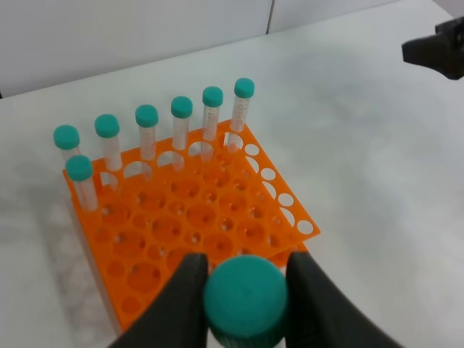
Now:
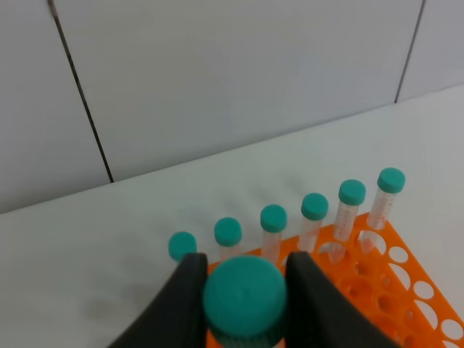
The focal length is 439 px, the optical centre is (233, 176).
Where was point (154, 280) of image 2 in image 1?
[47, 180]
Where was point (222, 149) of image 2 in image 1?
[110, 70]
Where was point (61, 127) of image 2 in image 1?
out of view
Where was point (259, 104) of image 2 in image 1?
[142, 27]
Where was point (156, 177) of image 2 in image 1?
[45, 93]
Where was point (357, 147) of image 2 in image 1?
[231, 71]
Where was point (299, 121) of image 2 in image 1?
[181, 47]
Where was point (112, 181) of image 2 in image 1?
[1, 97]
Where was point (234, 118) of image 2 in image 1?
[119, 39]
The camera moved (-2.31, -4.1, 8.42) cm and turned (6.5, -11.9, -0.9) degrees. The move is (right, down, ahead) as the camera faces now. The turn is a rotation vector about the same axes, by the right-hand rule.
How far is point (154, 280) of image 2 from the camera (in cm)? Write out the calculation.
In image 1: (47, 180)
Lens distortion: small
Without the rotation = (47, 180) rotated by (-6.5, 11.9, 0.9) degrees = (146, 226)
Shift in y = 226 − 280 = -54 px
Pixels from centre = 226 − 176 = 50 px
Depth = (focal length × move down − pixels from centre × move ahead) / shift = (439 × (-4.1) − 50 × 8.42) / (-54) = (-1799.9 − 421) / (-54) = -2220.9 / (-54) = 41.1 cm
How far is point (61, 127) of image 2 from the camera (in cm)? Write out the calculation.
In image 1: out of view, so can't triangulate
Estimated depth ≈ 44.7 cm
